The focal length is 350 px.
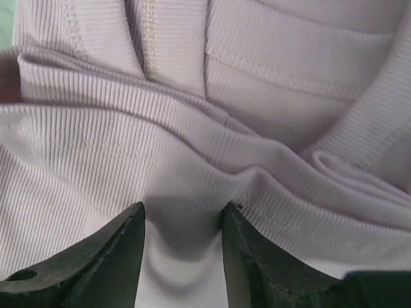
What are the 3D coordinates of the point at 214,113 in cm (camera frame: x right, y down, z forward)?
(0.4, -1.7, 14.6)

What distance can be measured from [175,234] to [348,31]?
0.11 m

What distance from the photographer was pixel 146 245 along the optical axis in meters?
0.16

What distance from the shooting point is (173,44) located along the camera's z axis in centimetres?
13.6

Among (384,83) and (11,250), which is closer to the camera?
(384,83)

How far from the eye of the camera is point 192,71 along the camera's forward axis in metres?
0.14

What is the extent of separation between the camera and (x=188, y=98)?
14.3 centimetres

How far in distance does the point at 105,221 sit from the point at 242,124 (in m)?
0.08

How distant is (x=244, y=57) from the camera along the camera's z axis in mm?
139

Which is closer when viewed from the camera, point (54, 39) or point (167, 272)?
point (54, 39)

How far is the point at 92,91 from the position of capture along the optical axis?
141mm

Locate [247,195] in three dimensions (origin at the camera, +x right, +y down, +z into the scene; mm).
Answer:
(18, 18, 154)

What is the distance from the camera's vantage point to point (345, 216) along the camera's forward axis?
0.15 metres

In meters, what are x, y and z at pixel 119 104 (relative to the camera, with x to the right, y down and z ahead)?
(-0.035, -0.020, 0.142)

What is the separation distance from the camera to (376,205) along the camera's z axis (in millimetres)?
147

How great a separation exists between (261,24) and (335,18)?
0.03 meters

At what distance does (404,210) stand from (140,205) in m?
0.11

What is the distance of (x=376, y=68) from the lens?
0.14 meters

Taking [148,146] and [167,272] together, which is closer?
[148,146]

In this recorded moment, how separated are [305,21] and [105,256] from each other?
108 mm

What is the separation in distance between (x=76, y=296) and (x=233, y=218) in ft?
0.22
